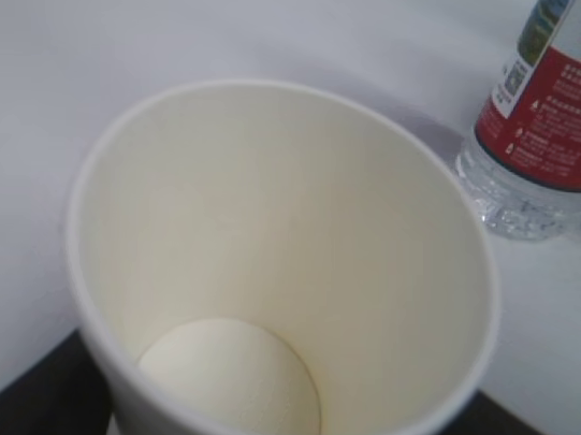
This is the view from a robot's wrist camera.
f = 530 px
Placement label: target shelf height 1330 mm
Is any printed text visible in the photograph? Yes, there is printed text visible.
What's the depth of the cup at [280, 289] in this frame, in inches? Somewhere near 5.8 inches.
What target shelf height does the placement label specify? 1330 mm
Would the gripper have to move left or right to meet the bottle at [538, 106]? Right, no doubt.
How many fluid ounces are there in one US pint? There are 16 US fluid ounces in one US pint.
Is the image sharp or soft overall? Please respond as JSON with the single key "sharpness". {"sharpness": "soft"}
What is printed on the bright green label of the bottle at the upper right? The label is mainly red, not green.
